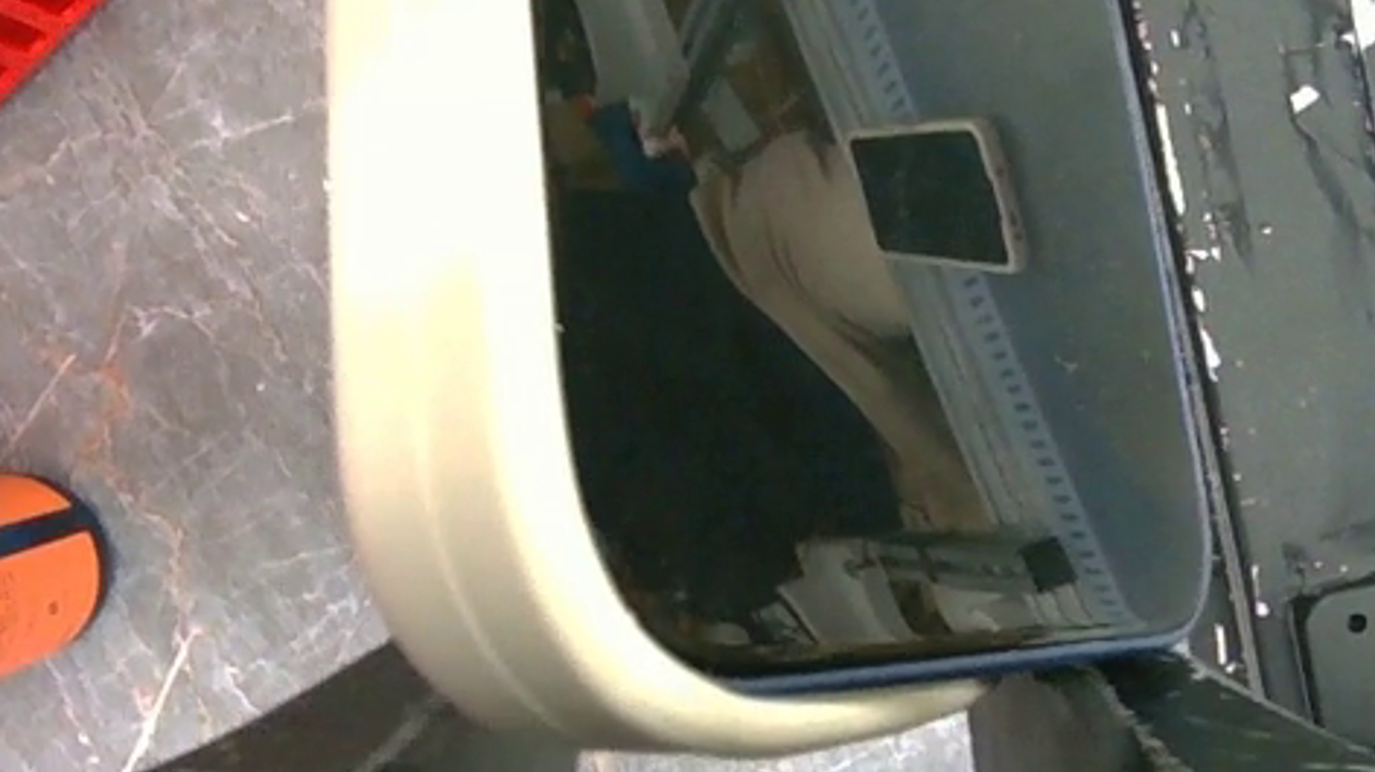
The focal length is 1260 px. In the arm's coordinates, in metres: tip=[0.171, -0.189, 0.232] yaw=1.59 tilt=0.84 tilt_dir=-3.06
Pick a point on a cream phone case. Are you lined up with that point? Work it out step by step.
Cream phone case: pixel (517, 630)
Spot straight below the gripper: (835, 422)
Gap right in the image ~ -0.008 m
Gap up in the image ~ 0.010 m (measured parallel to the ground, though from here the point appears below the landing spot)
Image right, in the arm's axes = (cos(yaw), sin(yaw)) = (cos(1.59), sin(1.59)) = (-0.019, 1.000)
Image up, in the arm's axes = (-sin(yaw), cos(yaw)) = (-1.000, -0.019)
Move = gap right * image right + gap up * image up = -0.008 * (-0.019, 1.000) + 0.010 * (-1.000, -0.019) = (-0.010, -0.008) m
Target = tip + move = (0.171, -0.189) + (-0.010, -0.008) = (0.161, -0.197) m
Length of the move = sqrt((-0.010)**2 + (-0.008)**2) = 0.013 m
Lined up (within 0.02 m)? 0.013 < 0.02, so yes
